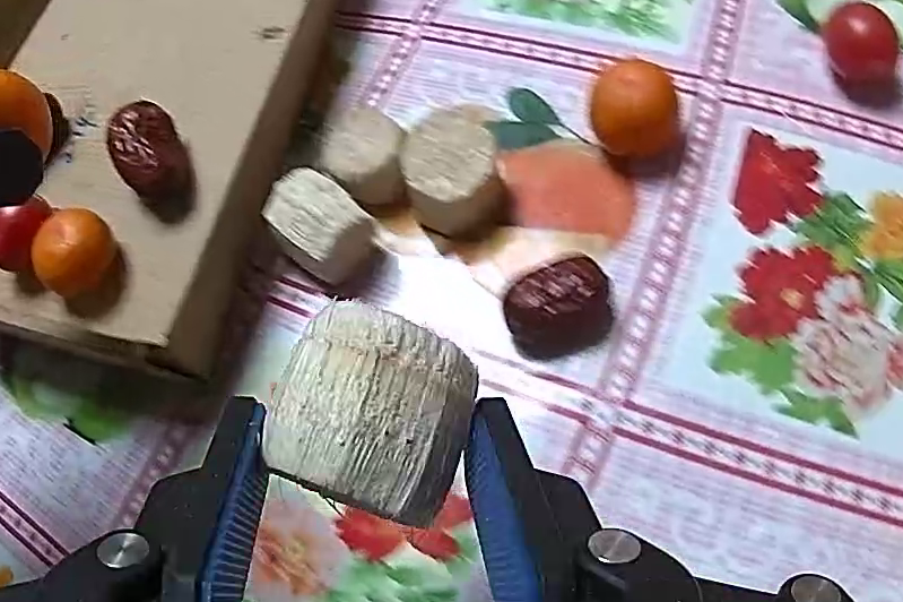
Grasp planning: width of the white chunk at pixel (372, 406)?
a) 1.3 cm b) 2.0 cm c) 3.1 cm d) 4.9 cm
-> c
Which has the lower depth value, the white chunk at pixel (372, 406) or the tomato at pixel (861, 39)?
a) the white chunk b) the tomato
-> a
So how far away from us is the small orange fruit at pixel (635, 94) in this picture?
a) 5.2 cm b) 20.3 cm c) 10.3 cm d) 40.0 cm
-> b
